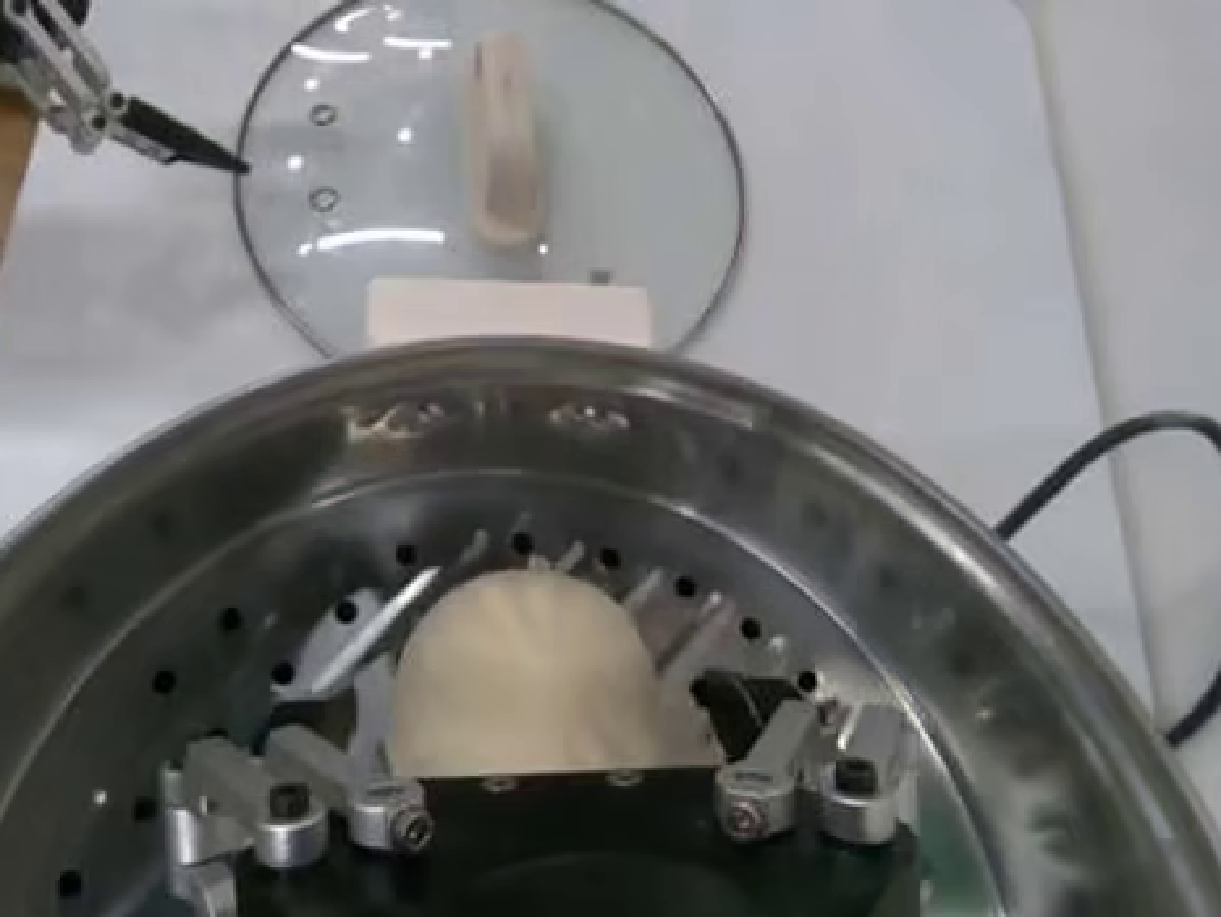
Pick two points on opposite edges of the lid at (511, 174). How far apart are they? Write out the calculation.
Real size ≈ 27.8 cm
Endpoints: (236, 179), (739, 171)
Size in pixels = sqrt((739 - 236)^2 + (179 - 171)^2) = 503 px
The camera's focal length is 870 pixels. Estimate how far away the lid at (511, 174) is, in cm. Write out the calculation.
Distance = focal length * real size / size in pixels = 870 * 27.8 / 503 = 48.1 cm
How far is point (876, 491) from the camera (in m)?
0.210
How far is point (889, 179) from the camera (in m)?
0.506
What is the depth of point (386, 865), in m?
0.143
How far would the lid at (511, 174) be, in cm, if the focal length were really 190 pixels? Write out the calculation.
Distance = focal length * real size / size in pixels = 190 * 27.8 / 503 = 10.5 cm
